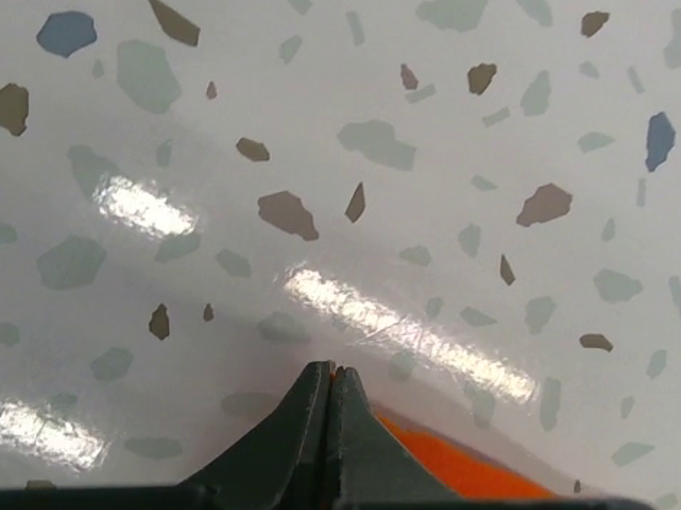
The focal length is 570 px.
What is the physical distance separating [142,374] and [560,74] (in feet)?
0.559

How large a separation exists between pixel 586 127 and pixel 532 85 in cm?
2.5

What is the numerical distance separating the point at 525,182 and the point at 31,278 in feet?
0.519

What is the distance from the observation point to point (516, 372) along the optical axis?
0.634 feet

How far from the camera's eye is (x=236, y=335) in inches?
6.87

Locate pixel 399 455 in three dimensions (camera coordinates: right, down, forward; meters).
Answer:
(0.009, 0.031, 0.085)

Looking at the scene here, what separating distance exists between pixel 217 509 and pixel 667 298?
0.696 feet

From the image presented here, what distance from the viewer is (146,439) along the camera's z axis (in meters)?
0.169

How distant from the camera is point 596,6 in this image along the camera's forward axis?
0.199 meters

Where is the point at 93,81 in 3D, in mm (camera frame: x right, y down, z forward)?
(-71, -50, 166)

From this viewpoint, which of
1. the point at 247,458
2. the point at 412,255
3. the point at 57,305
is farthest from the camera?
the point at 412,255

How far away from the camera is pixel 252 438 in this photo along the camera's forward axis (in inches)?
3.67

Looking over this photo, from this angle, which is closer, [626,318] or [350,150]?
[350,150]

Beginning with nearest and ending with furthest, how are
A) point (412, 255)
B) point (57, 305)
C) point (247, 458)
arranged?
point (247, 458), point (57, 305), point (412, 255)

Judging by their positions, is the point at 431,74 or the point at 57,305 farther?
the point at 431,74

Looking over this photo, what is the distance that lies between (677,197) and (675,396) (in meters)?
0.076

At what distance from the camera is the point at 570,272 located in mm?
197

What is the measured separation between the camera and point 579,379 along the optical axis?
0.650ft

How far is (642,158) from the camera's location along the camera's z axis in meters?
0.203

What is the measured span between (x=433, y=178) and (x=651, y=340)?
0.343 feet

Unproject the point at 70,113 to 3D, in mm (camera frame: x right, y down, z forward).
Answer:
(-77, -40, 165)

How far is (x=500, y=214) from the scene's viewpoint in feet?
0.629

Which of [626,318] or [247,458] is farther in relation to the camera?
[626,318]
